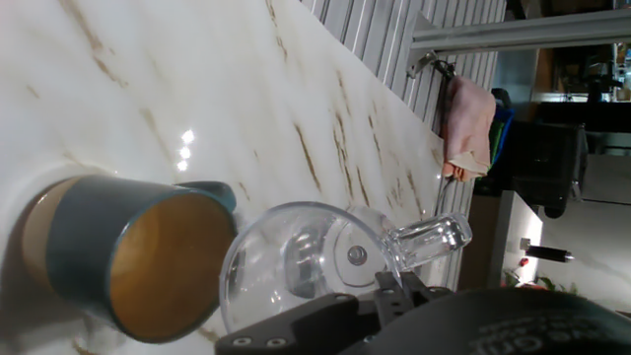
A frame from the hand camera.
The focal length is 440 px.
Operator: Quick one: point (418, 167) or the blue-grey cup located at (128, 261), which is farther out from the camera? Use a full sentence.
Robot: Of the blue-grey cup located at (128, 261) and point (418, 167), the one with the larger depth is point (418, 167).
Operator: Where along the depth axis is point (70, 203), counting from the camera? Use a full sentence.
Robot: The depth at point (70, 203) is 9.7 inches.
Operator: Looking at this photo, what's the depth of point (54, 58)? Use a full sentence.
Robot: In this image, the depth of point (54, 58) is roughly 10.8 inches.
